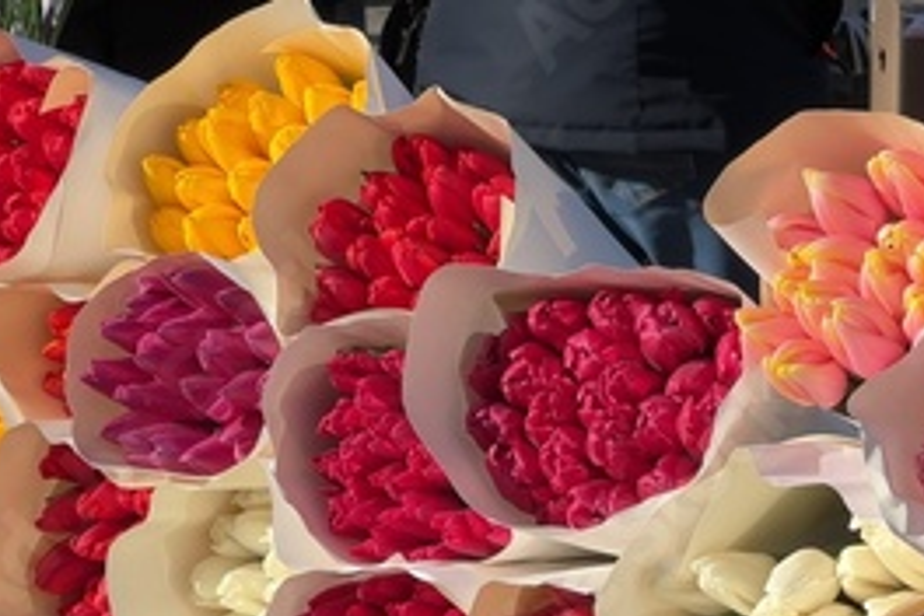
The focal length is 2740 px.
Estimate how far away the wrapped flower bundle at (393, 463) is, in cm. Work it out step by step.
Edge pixels: (342, 351), (468, 560)
Actual size ≈ 20.0 cm
Size in the image = sqrt((468 - 342)^2 + (560 - 351)^2) = 244 px
Distance = focal length * actual size / size in the image = 2740 * 20.0 / 244 = 224.6 cm
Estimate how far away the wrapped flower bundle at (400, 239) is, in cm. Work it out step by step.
Edge pixels: (309, 227), (504, 227)
Actual size ≈ 16.4 cm
Size in the image = 504 - 309 = 195 px
Distance = focal length * actual size / size in the image = 2740 * 16.4 / 195 = 230.4 cm
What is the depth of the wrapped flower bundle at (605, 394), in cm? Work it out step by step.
Edge pixels: (470, 373), (741, 373)
Actual size ≈ 20.5 cm
Size in the image = 741 - 470 = 271 px
Distance = focal length * actual size / size in the image = 2740 * 20.5 / 271 = 207.3 cm
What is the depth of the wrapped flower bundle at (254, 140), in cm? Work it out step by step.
Edge pixels: (315, 54), (161, 253)
Actual size ≈ 22.9 cm
Size in the image = sqrt((315 - 161)^2 + (253 - 54)^2) = 252 px
Distance = focal length * actual size / size in the image = 2740 * 22.9 / 252 = 249.0 cm
